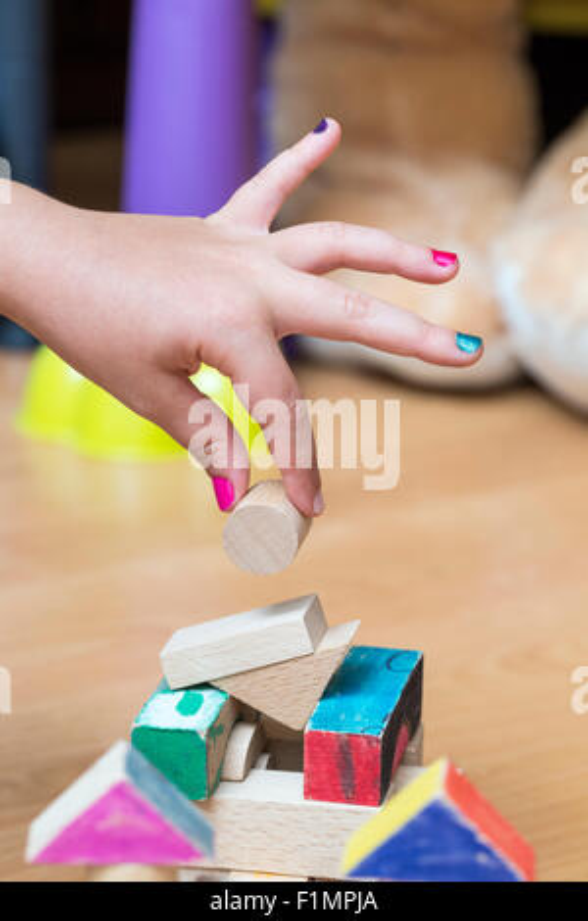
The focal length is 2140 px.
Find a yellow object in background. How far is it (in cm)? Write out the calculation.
Pixel: (110, 418)
Edge pixels: (22, 404), (259, 430)
Size in the image = √((259 − 22)² + (430 − 404)²) = 238 px
Real size ≈ 10.9 cm
Depth = focal length × real size / size in the image = 2140 × 10.9 / 238 = 98.0 cm
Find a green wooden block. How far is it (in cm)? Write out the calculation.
Pixel: (187, 735)
Edge pixels: (181, 690), (193, 798)
Size in the image = √((193 − 181)² + (798 − 690)²) = 109 px
Real size ≈ 2.7 cm
Depth = focal length × real size / size in the image = 2140 × 2.7 / 109 = 53.0 cm
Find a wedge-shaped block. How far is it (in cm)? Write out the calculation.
Pixel: (438, 835)
Edge pixels: (353, 835), (530, 847)
Size in the image = √((530 − 353)² + (847 − 835)²) = 177 px
Real size ≈ 4.0 cm
Depth = focal length × real size / size in the image = 2140 × 4.0 / 177 = 48.4 cm
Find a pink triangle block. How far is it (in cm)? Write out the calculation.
Pixel: (120, 835)
Edge pixels: (36, 857), (200, 851)
Size in the image = √((200 − 36)² + (857 − 851)²) = 164 px
Real size ≈ 3.7 cm
Depth = focal length × real size / size in the image = 2140 × 3.7 / 164 = 48.3 cm
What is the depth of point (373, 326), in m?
0.542
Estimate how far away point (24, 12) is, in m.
1.087
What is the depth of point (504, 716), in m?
0.692
